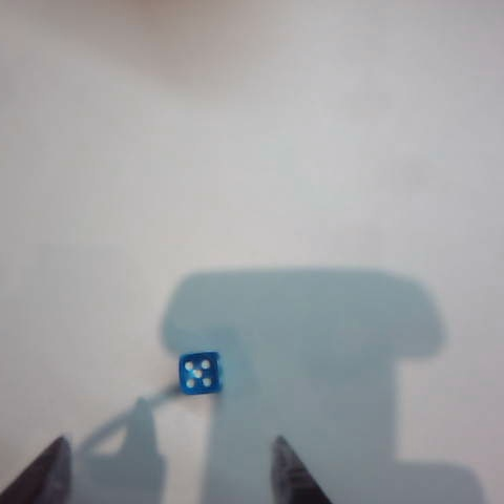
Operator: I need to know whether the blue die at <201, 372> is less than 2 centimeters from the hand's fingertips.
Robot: No.
